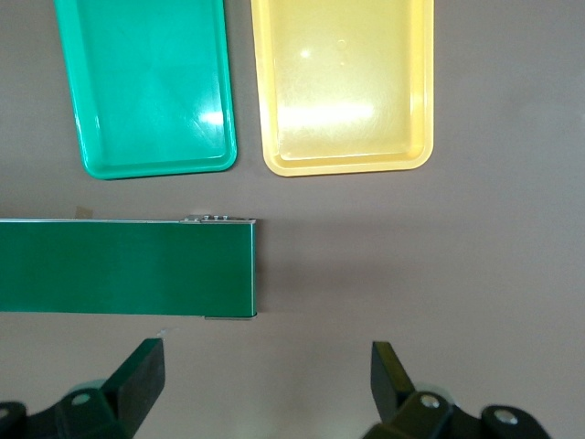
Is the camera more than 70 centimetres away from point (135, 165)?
No
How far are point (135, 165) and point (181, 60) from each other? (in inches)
7.2 inches
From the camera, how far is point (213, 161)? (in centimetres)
57.5 centimetres
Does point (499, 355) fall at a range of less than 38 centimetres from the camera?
No
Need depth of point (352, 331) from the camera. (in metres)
0.627 metres
